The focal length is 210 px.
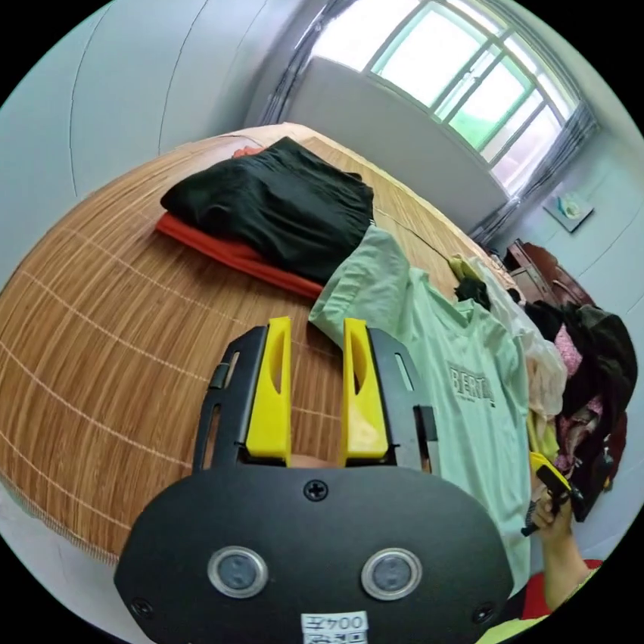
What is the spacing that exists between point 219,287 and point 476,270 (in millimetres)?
820

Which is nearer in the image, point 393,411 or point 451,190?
point 393,411

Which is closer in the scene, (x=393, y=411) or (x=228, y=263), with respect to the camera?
(x=393, y=411)

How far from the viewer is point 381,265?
11.21 inches

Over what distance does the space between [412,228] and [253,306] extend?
2.234 ft

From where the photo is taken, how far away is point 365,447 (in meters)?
0.06

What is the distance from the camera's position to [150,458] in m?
0.11

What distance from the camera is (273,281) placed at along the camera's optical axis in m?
0.26

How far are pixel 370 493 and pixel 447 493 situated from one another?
0.02 meters

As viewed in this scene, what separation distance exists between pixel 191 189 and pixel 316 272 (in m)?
0.19

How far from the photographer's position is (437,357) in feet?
1.18

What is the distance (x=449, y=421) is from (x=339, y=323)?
256 millimetres

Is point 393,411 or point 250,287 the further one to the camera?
point 250,287

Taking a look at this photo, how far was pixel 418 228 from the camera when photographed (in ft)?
2.47

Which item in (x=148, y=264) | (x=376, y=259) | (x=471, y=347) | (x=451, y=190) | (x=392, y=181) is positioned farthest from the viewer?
(x=451, y=190)

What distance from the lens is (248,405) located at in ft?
0.24

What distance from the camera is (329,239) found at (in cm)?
29.1

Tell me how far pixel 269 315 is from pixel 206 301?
0.07 metres

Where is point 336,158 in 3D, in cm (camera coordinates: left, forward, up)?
(-7.3, 82.0, 75.6)

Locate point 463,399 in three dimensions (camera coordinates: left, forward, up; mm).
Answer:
(-270, 338, -146)

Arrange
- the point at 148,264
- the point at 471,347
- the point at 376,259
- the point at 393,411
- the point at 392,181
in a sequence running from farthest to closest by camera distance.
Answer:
1. the point at 392,181
2. the point at 471,347
3. the point at 376,259
4. the point at 148,264
5. the point at 393,411

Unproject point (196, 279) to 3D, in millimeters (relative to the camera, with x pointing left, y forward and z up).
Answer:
(142, 213, 49)

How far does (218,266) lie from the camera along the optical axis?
0.24 metres
